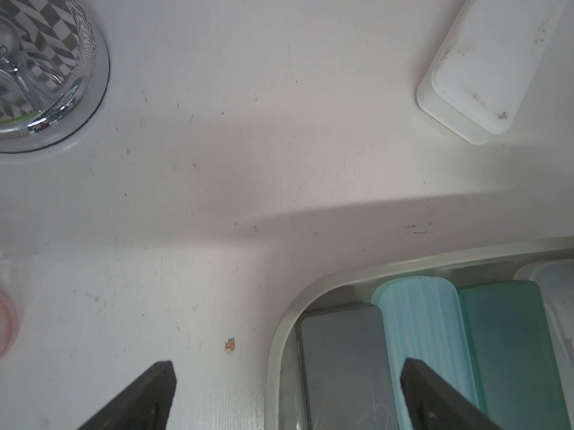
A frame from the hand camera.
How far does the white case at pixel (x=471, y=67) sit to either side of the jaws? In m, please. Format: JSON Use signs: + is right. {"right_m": 0.197}
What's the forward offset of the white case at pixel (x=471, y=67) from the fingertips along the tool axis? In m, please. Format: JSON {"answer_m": 0.209}
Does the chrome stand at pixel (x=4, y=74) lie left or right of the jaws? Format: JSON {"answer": "left"}
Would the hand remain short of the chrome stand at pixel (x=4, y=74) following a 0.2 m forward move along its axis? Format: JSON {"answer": false}
